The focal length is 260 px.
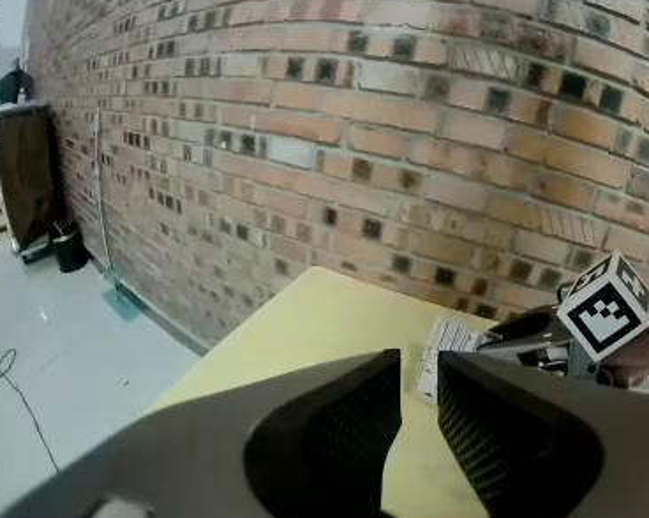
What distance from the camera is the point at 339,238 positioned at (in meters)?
0.607

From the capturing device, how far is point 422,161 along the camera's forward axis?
0.439 meters

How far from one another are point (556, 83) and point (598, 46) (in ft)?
0.349

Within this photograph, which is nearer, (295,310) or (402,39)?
(402,39)

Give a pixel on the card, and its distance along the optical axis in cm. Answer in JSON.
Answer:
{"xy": [447, 342], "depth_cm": 32.7}

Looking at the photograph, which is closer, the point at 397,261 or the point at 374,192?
the point at 374,192

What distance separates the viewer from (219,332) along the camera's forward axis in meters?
1.097

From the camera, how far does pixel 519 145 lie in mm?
336

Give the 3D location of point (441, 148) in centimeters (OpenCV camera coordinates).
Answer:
(19.9, -19.7, 41.1)

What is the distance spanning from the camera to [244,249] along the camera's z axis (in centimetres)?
79.0

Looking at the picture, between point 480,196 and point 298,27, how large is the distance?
0.504 metres

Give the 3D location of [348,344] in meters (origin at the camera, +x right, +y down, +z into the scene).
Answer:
(0.037, 0.149, 0.463)

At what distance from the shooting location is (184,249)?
96.7 centimetres

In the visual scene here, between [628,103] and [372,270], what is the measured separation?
24.10 inches

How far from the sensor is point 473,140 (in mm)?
374

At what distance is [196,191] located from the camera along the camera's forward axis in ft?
2.627

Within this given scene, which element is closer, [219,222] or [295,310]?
[295,310]

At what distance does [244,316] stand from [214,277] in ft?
0.535
